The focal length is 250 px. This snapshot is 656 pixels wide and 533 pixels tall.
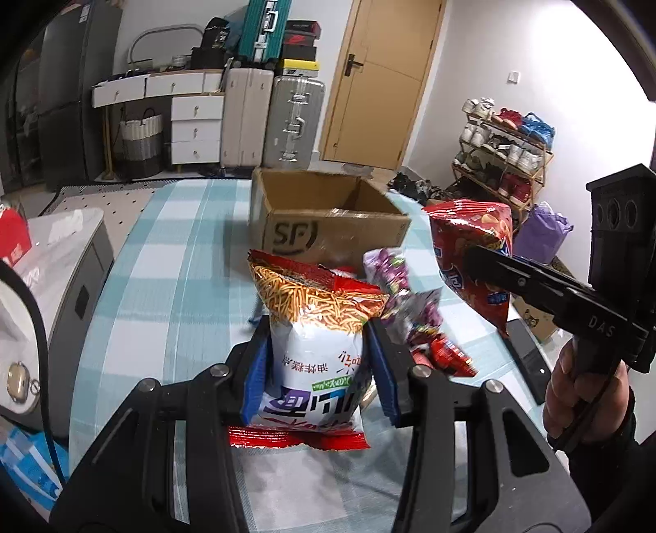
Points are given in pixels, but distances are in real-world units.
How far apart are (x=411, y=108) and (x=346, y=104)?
0.73m

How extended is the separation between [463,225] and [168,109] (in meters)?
1.88

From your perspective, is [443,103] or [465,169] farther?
[443,103]

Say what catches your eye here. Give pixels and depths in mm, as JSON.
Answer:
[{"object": "noodle-snack bag", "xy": [316, 328], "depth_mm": 98}]

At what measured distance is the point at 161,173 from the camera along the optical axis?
59.95 inches

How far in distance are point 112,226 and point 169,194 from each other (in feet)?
3.23

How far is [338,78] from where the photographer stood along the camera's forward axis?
1.82 metres

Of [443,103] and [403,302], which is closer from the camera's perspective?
[403,302]

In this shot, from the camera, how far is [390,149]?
243.0 cm

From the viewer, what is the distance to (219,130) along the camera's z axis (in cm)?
143.3

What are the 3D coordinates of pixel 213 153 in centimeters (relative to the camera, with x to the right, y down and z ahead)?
(-75.3, -71.8, 153.2)

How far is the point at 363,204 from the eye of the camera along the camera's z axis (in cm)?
44.7

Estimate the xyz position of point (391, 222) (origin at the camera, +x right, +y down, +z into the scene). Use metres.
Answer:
(0.092, -0.047, 0.324)

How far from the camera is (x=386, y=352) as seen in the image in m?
0.09

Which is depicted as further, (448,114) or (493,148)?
(448,114)

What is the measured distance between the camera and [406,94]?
80.52 inches

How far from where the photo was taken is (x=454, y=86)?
1739 millimetres

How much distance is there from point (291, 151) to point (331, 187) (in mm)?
1431
